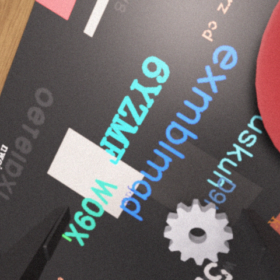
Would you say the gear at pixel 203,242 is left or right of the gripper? Right.
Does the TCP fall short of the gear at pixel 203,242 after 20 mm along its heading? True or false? True.
